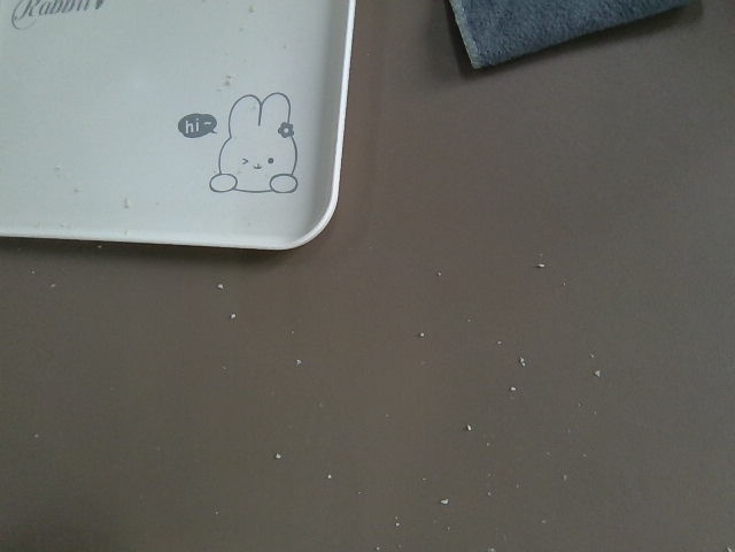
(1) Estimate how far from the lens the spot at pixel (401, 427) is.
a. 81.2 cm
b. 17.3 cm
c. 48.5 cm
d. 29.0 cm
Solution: d
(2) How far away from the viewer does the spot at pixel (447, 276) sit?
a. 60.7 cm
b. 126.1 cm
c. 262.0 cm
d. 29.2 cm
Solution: d
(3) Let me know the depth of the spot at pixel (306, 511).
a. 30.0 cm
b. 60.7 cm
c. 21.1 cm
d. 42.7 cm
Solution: a
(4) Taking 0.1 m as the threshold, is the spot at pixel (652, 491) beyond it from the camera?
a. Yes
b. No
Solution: a
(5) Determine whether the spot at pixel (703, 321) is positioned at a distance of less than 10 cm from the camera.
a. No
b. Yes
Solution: a
